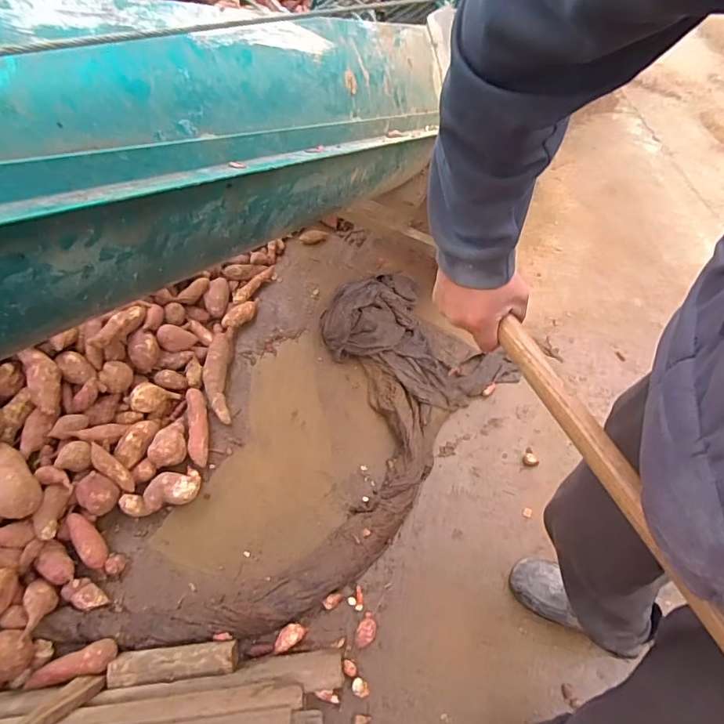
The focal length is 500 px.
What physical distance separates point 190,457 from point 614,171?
2009mm

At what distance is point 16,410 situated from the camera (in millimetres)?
1242

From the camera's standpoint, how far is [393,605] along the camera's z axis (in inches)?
44.68

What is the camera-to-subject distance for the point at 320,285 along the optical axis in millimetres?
1718

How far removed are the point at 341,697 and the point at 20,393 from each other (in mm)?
1054

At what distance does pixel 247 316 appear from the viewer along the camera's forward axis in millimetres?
1629

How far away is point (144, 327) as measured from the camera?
4.716 feet

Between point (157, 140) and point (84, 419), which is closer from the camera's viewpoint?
point (157, 140)

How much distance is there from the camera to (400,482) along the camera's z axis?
3.994ft

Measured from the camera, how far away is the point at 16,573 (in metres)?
1.11

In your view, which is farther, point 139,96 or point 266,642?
point 266,642

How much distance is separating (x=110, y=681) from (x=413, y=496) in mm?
742

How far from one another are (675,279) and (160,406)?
1.76m

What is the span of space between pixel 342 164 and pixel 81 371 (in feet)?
3.01

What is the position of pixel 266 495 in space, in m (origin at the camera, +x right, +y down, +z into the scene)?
(-0.250, 0.351, 1.305)

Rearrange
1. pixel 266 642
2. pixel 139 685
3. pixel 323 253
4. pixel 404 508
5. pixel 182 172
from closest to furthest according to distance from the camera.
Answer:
pixel 182 172 < pixel 139 685 < pixel 266 642 < pixel 404 508 < pixel 323 253

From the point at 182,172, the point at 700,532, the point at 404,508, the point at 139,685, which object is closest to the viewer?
the point at 700,532

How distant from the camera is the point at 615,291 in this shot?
169.1 cm

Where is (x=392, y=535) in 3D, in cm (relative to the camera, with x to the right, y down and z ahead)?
(7.6, 42.4, 121.3)

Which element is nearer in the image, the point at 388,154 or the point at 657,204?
the point at 388,154

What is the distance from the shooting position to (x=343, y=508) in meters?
1.26

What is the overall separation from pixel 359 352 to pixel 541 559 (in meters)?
0.73

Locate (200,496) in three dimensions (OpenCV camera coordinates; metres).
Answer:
(-0.422, 0.352, 1.301)
